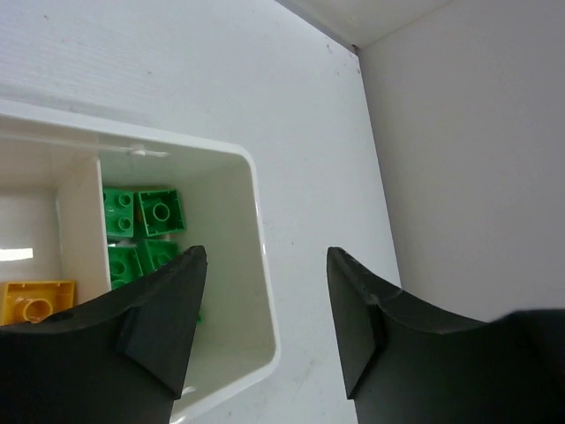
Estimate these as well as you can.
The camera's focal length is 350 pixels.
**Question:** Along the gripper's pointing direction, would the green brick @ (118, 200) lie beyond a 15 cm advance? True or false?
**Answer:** False.

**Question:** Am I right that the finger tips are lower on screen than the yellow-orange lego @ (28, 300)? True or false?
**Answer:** False.

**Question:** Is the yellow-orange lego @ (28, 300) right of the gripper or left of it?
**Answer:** The answer is left.

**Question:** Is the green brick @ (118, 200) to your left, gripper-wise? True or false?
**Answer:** True.

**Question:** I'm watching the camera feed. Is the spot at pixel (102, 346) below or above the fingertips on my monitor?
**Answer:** In the picture, the spot at pixel (102, 346) is below the fingertips.

